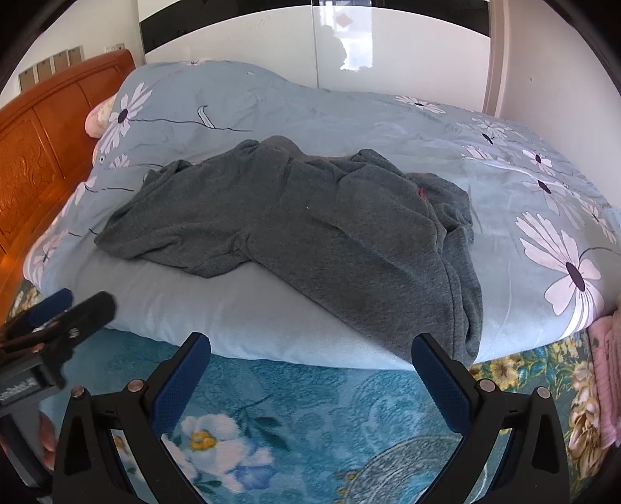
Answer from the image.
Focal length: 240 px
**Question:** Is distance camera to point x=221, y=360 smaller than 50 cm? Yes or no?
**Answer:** Yes

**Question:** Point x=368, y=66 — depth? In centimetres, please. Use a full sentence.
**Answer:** Relative to the camera, point x=368, y=66 sits at a depth of 87.8 cm.

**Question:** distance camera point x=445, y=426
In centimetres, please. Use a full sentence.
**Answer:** Point x=445, y=426 sits 15.7 cm from the camera.

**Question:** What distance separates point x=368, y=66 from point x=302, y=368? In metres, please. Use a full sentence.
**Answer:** The Euclidean distance from point x=368, y=66 to point x=302, y=368 measures 1.348 m.

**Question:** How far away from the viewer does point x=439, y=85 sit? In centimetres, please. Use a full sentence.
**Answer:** Point x=439, y=85 sits 87.4 cm from the camera.

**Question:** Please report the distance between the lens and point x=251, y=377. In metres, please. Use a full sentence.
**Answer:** From the viewpoint of this photo, point x=251, y=377 is 0.209 m away.

